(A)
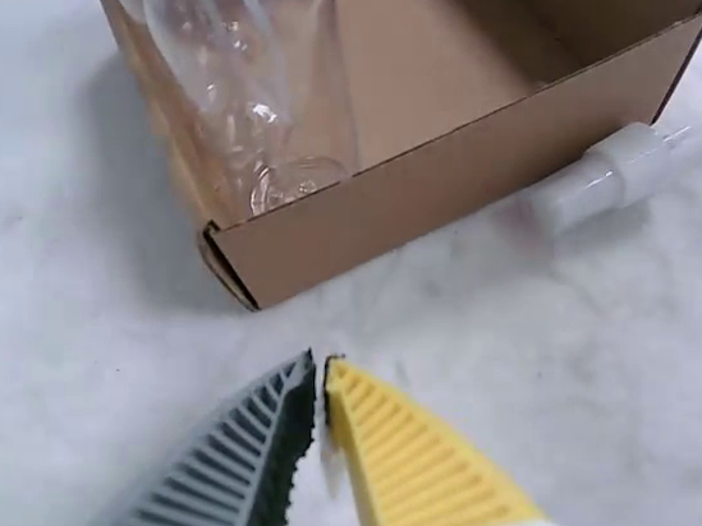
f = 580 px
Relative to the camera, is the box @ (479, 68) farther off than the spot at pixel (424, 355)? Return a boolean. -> true
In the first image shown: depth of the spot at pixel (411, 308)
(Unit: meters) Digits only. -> 0.182
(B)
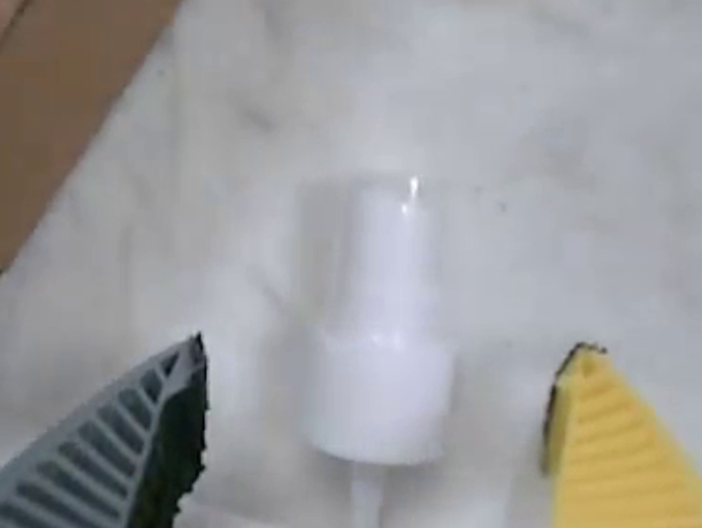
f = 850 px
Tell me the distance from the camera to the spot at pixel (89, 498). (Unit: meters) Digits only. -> 0.095
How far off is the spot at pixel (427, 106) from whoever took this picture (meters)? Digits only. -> 0.139
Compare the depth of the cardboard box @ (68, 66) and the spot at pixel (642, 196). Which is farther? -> spot at pixel (642, 196)
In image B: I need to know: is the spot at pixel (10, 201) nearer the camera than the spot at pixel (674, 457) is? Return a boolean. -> false
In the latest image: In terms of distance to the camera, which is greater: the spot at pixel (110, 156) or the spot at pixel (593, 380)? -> spot at pixel (110, 156)
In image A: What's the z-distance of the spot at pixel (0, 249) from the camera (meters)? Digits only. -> 0.205
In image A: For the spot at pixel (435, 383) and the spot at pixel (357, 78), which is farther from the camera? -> spot at pixel (357, 78)
